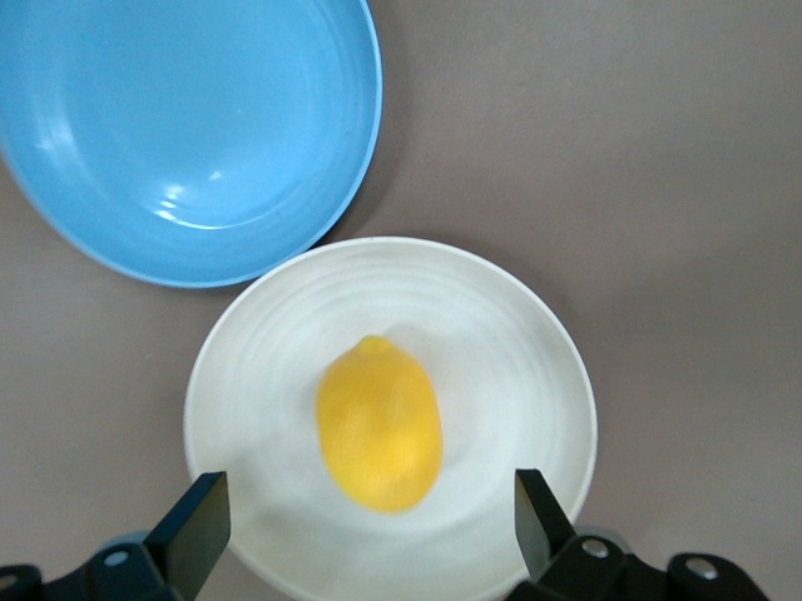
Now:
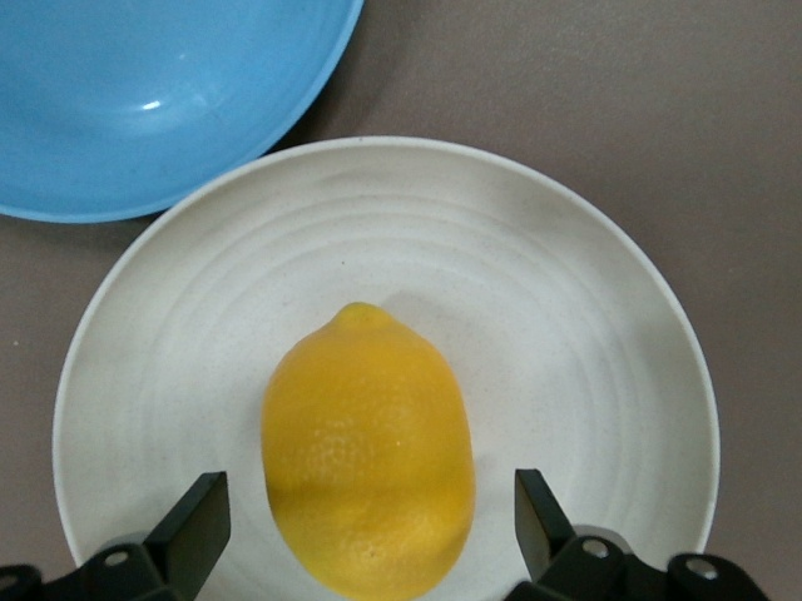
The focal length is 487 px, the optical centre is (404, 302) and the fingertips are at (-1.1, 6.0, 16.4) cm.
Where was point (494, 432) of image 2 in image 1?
[460, 411]
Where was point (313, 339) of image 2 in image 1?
[344, 358]
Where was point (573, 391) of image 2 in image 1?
[512, 386]
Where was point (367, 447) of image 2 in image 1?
[377, 424]
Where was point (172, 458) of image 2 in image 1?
[251, 427]
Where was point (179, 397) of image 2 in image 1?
[256, 391]
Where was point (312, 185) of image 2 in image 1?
[342, 260]
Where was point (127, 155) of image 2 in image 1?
[222, 237]
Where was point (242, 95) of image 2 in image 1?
[296, 199]
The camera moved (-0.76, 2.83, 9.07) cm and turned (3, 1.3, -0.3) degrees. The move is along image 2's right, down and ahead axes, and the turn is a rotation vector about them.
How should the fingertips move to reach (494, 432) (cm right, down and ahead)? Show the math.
Match in image 1: (460, 411)
Lens distortion: small
Without the rotation = (460, 411) rotated by (-3, -1.3, 0.3) degrees = (449, 438)
Parallax in x = 449 - 494 = -45 px
Pixels from centre = 449 - 404 = 45 px
Depth = (focal length · move right - pixels from centre · move ahead) / parallax = (487 · (-0.76) - 45 · 9.07) / (-45) = (-370.12 - 408.15) / (-45) = -778.27 / (-45) = 17.3 cm
Right of the camera = (x - centre x) · depth / focal length = (494 - 404) · 17.3 / 487 = 3.2 cm
Down from the camera = (y - centre y) · depth / focal length = (432 - 302) · 17.3 / 487 = 4.6 cm
Offset = (right, down, depth) - fingertips = (3.2, 4.6, 17.3) - (-1.1, 6.0, 16.4) = (4.3, -1.4, 0.9) cm
Would closing now pinch that exact spot? maybe
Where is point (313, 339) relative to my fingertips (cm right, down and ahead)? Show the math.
Match in image 1: (344, 358)
Lens distortion: small
Without the rotation = (344, 358) rotated by (-3, -1.3, 0.3) degrees = (332, 384)
Parallax in y = 384 - 339 = 45 px
Pixels from centre = 384 - 302 = 82 px
Depth = (focal length · move down - pixels from centre · move ahead) / parallax = (487 · 2.83 - 82 · 9.07) / 45 = (1378.21 - 743.74) / 45 = 634.47 / 45 = 14.1 cm
Right of the camera = (x - centre x) · depth / focal length = (313 - 404) · 14.1 / 487 = -2.6 cm
Down from the camera = (y - centre y) · depth / focal length = (339 - 302) · 14.1 / 487 = 1.1 cm
Offset = (right, down, depth) - fingertips = (-2.6, 1.1, 14.1) - (-1.1, 6.0, 16.4) = (-1.5, -4.9, -2.3) cm
Would closing now pinch that exact spot? no
